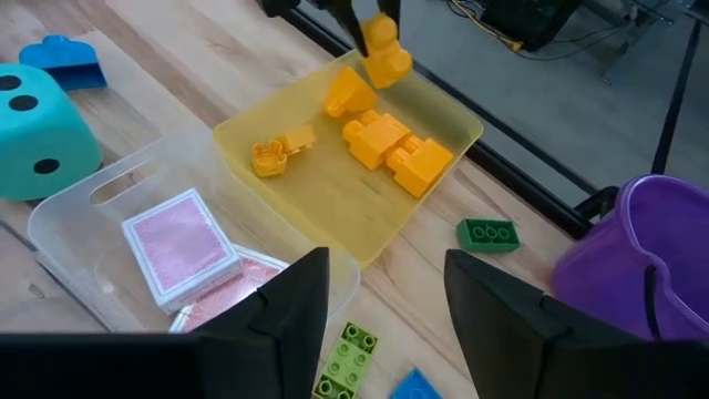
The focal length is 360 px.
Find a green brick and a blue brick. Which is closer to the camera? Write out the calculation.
Green brick: at (485, 236), depth ≈ 39.8 cm
Blue brick: at (419, 382), depth ≈ 30.6 cm
Comparison: 30.6 < 39.8
Closer: blue brick
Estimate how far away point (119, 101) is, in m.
0.395
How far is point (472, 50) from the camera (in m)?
2.367
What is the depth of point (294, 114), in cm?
40.6
